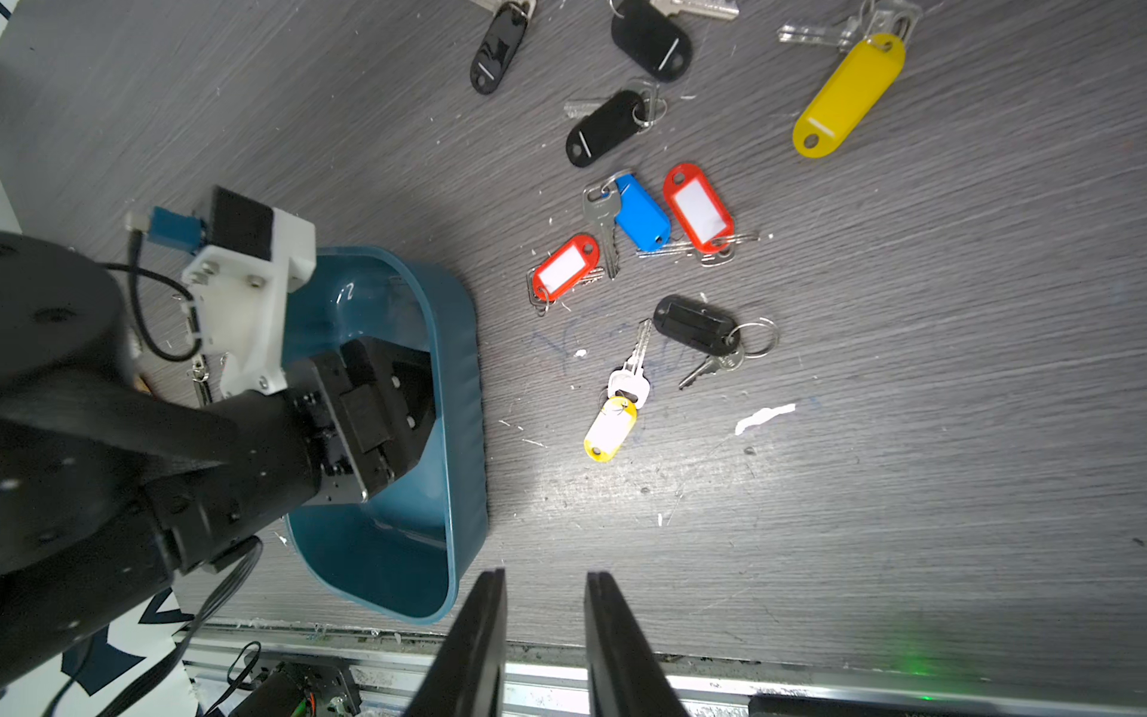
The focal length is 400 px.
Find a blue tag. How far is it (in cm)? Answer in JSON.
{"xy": [643, 220], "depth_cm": 22.9}
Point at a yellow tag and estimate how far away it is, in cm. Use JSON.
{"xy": [870, 68], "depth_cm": 17.7}
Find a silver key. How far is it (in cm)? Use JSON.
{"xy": [603, 207], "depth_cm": 23.9}
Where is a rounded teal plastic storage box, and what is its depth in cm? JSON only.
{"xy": [392, 548], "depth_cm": 34.3}
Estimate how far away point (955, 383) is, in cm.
19.2
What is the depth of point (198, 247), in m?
0.175
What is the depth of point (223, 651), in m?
0.569
